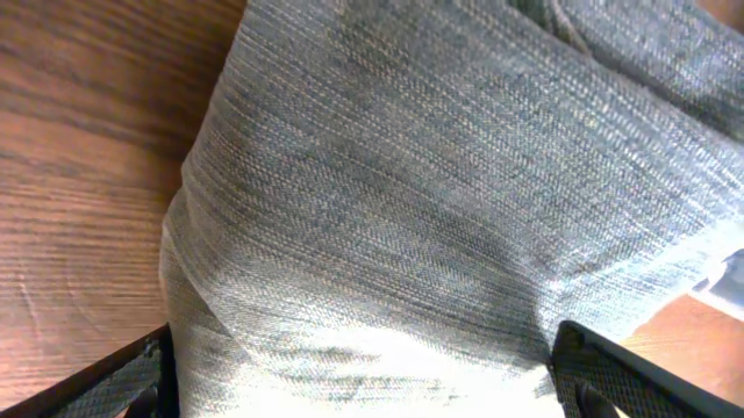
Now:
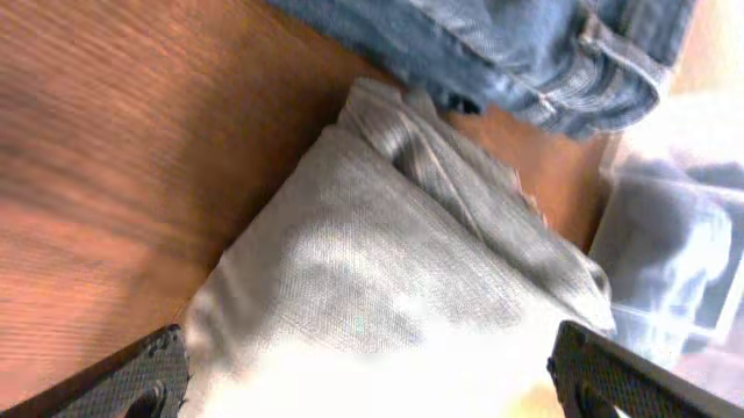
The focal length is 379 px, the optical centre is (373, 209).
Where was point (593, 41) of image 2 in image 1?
out of view
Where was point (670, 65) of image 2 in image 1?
out of view
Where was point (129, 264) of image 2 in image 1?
[114, 163]
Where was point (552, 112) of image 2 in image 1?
out of view
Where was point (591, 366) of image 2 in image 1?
on the gripper
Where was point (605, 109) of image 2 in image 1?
out of view
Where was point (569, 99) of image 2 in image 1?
out of view
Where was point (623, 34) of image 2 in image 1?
out of view
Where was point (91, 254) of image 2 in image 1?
[59, 153]
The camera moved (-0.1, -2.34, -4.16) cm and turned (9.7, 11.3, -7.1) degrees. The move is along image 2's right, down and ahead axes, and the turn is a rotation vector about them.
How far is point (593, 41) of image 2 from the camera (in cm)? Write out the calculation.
Same point in image 1: out of view, so can't triangulate
Depth by eye ≈ 16.3 cm
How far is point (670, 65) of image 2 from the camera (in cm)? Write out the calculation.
Same point in image 1: out of view, so can't triangulate
Depth by eye ≈ 18.0 cm
